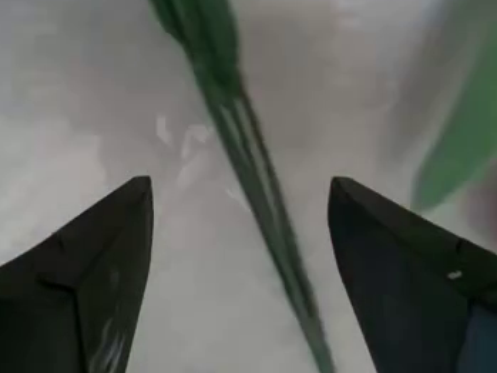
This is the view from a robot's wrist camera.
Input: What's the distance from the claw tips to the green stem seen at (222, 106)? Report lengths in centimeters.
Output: ~2.3 cm
